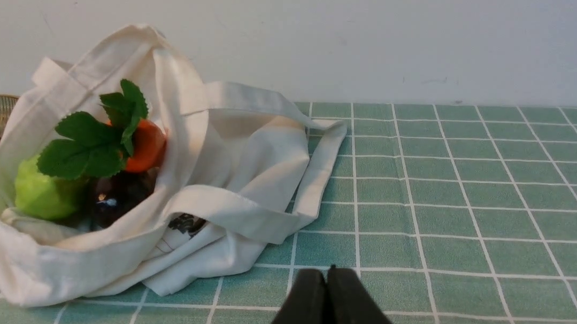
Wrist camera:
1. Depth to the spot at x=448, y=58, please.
21.3 in
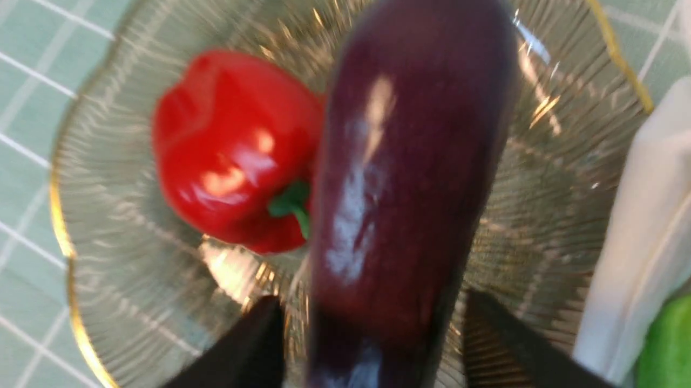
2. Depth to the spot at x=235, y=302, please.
8.4 in
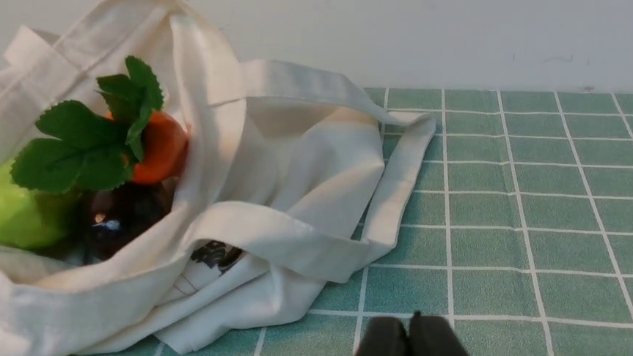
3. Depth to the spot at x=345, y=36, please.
21.8 in
